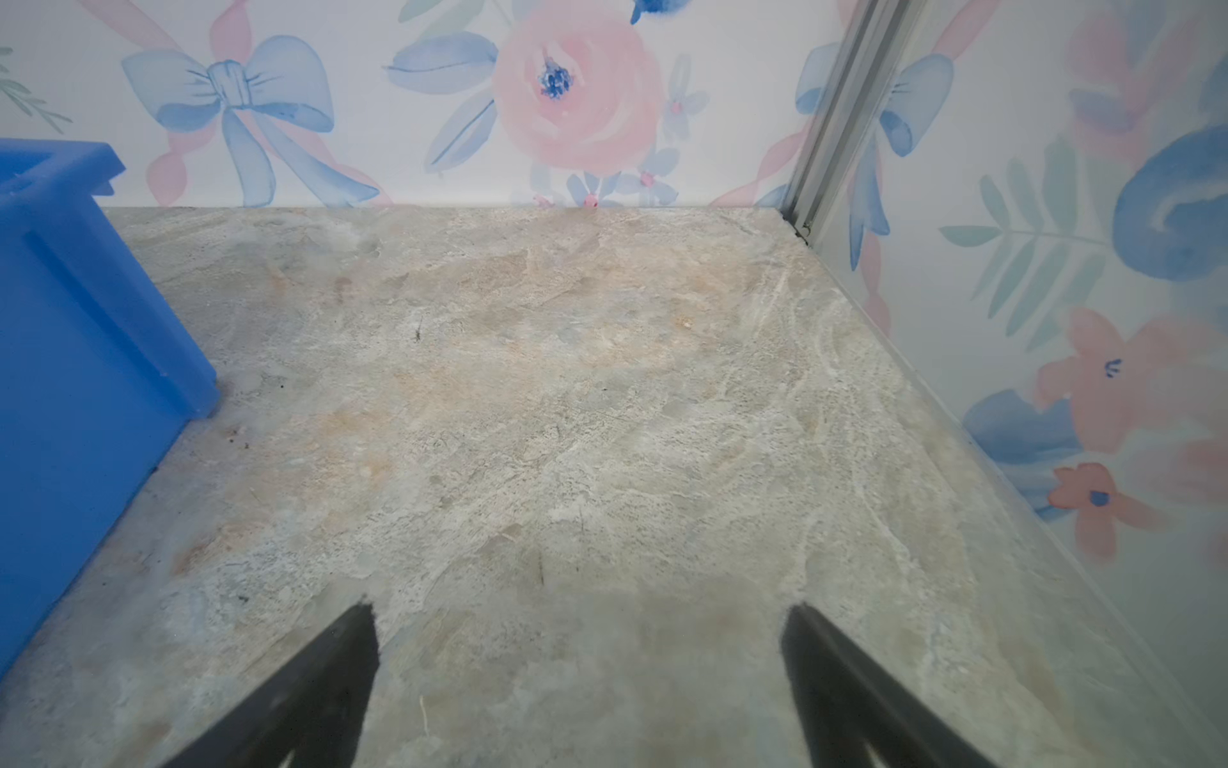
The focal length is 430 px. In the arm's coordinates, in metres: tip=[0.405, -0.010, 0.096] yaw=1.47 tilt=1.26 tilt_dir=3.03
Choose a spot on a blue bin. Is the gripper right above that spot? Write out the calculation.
Blue bin: pixel (109, 377)
Spot straight below the gripper: (582, 714)
Offset right in the picture: about -0.205 m
Offset up in the picture: about 0.096 m
Picture right, in the arm's axes = (cos(yaw), sin(yaw)) = (cos(1.47), sin(1.47)) = (0.101, 0.995)
Picture up, in the arm's axes = (-sin(yaw), cos(yaw)) = (-0.995, 0.101)
Move = offset right * picture right + offset up * picture up = -0.205 * (0.101, 0.995) + 0.096 * (-0.995, 0.101) = (-0.116, -0.194) m
Target = tip + move = (0.405, -0.010) + (-0.116, -0.194) = (0.289, -0.204) m
Length of the move = sqrt((-0.116)^2 + (-0.194)^2) = 0.226 m
Lined up (within 0.02 m)? 0.226 >= 0.02, so no
